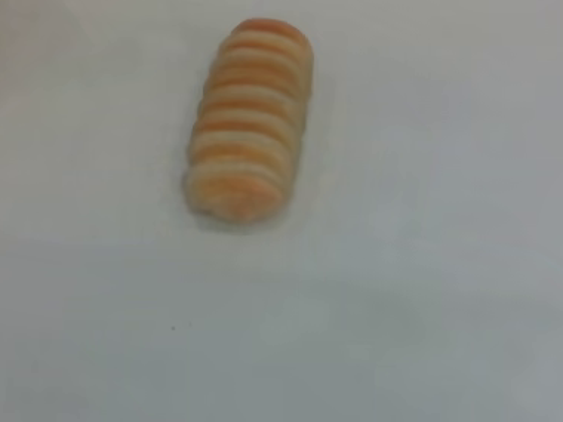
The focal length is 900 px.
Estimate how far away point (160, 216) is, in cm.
51.7
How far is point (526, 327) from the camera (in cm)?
49.0
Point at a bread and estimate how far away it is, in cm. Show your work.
Position in the image: (254, 110)
Endpoints: (198, 111), (302, 130)
Apparent span = √((302 - 198)² + (130 - 111)²) = 106 px
Real span ≈ 6.0 cm
Depth = focal length · real span / apparent span = 900 · 6.0 / 106 = 50.9 cm
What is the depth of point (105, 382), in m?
0.460
